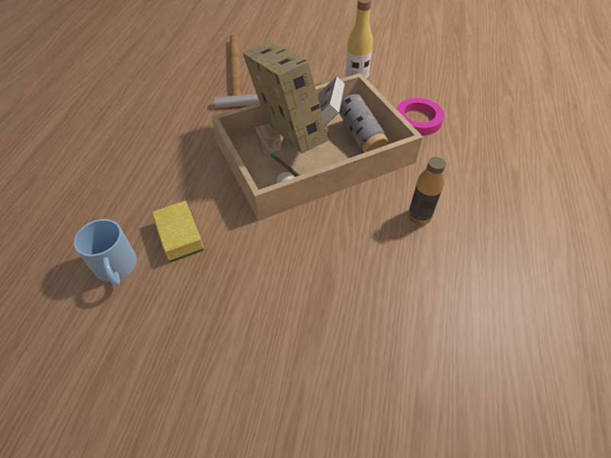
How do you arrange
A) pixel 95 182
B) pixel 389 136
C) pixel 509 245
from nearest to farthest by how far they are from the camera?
pixel 509 245, pixel 95 182, pixel 389 136

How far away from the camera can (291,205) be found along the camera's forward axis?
2.887 ft

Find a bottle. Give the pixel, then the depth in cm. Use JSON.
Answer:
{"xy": [360, 43], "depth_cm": 100.1}

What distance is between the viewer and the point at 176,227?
0.811 m

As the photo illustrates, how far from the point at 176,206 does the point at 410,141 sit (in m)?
0.496

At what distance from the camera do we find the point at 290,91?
769mm

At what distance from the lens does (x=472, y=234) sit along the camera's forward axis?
33.30 inches

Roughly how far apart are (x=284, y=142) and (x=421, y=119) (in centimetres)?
34.6

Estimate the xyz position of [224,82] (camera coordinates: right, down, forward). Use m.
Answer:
(-0.216, -0.395, 1.157)

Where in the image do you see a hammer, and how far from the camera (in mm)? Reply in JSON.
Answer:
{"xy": [235, 82], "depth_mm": 1113}

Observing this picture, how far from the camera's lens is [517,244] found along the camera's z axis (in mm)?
831

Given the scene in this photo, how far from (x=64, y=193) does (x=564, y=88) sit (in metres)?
1.248

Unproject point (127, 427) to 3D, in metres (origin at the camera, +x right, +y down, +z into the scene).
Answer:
(-0.263, 0.293, 0.635)

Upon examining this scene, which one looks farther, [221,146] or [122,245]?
[221,146]

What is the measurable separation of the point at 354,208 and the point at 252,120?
0.324 meters

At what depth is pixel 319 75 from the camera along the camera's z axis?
3.852 ft

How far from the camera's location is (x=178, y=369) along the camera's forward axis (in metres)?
0.687

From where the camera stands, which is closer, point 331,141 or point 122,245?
point 122,245

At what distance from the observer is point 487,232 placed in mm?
849
